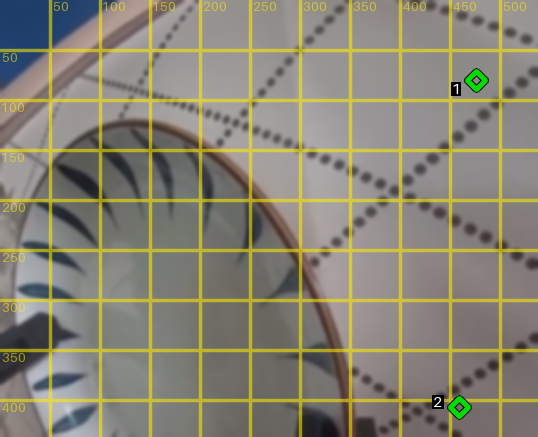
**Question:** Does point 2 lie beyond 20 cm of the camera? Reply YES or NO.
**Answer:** NO

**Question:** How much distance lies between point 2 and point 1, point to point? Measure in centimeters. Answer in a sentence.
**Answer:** The vector from point 2 to point 1 has a length of 9.6 cm.

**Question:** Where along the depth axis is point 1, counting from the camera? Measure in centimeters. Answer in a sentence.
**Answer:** From the look of it, point 1 is 10.6 cm from the camera.

